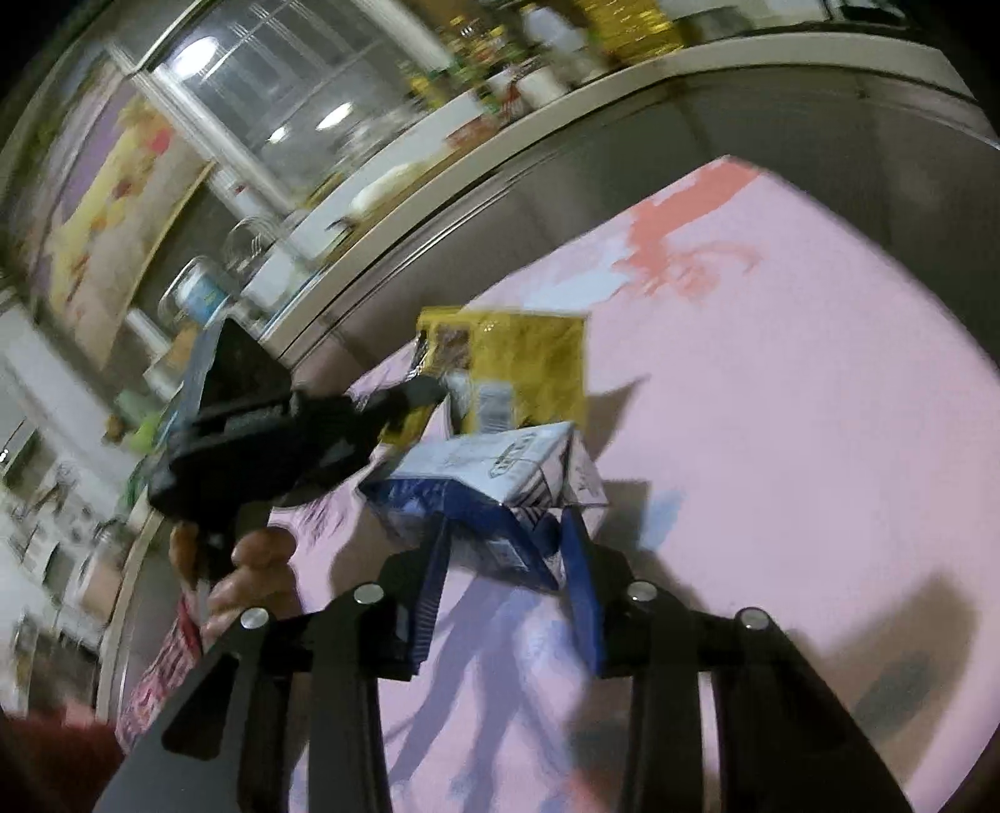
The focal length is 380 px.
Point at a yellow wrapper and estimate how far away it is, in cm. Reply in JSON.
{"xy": [512, 371], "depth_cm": 17.4}
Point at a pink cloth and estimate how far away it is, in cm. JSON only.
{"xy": [793, 433], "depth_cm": 12.4}
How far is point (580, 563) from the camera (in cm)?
9.6
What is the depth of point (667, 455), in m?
0.160
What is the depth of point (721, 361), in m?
0.167
